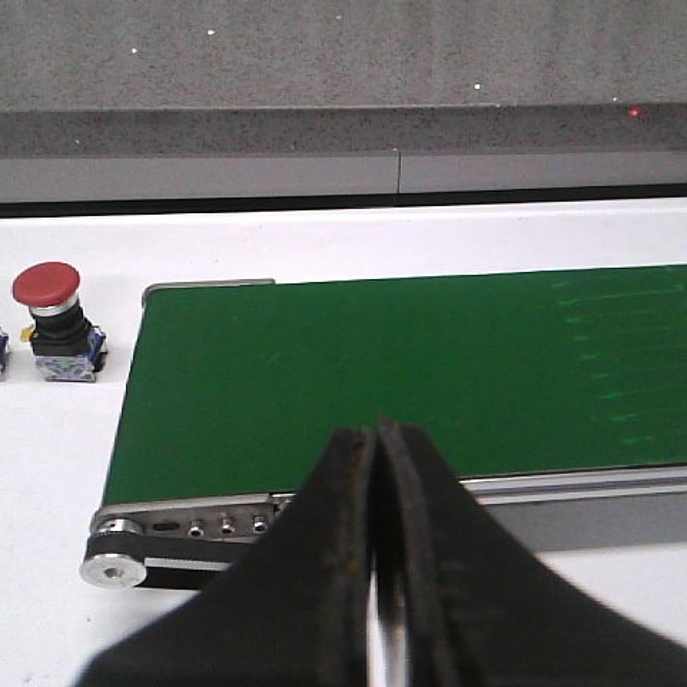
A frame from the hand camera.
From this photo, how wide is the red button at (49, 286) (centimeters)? 3.9
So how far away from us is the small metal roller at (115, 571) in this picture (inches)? 12.0
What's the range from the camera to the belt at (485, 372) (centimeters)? 38.2
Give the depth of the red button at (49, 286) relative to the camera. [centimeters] 42.1
